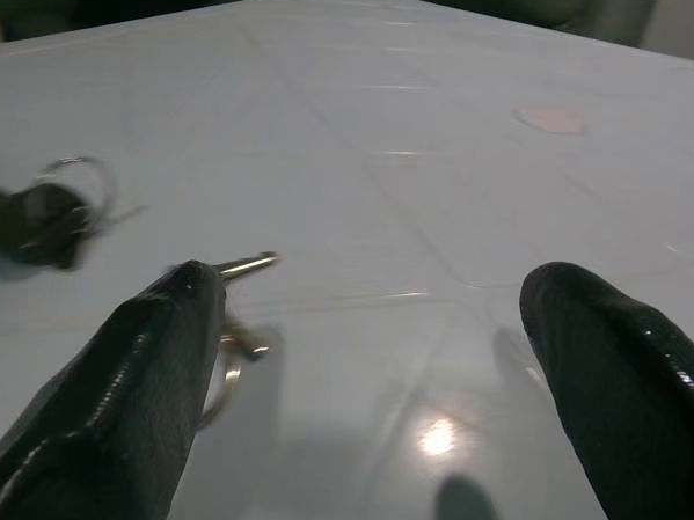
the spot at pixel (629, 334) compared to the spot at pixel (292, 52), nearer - the spot at pixel (629, 334)
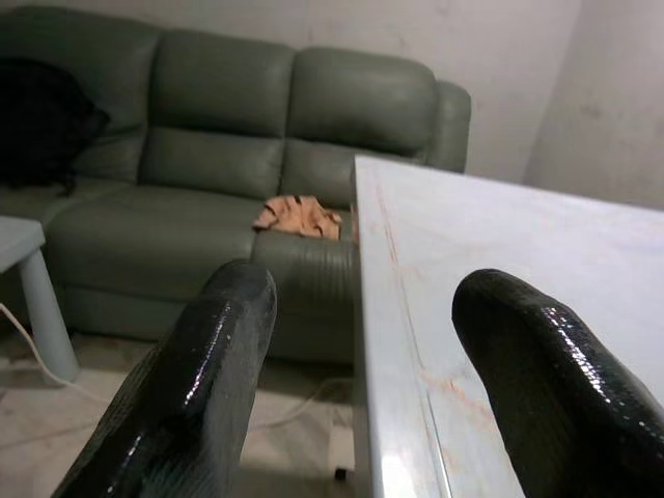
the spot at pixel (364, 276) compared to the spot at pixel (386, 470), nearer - the spot at pixel (386, 470)
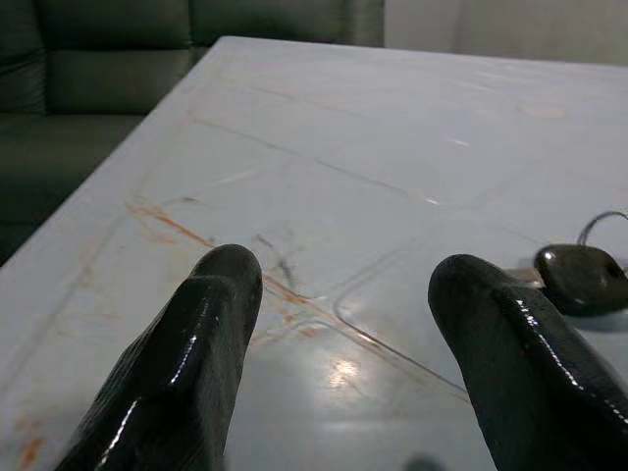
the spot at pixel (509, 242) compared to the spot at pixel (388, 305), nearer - the spot at pixel (388, 305)
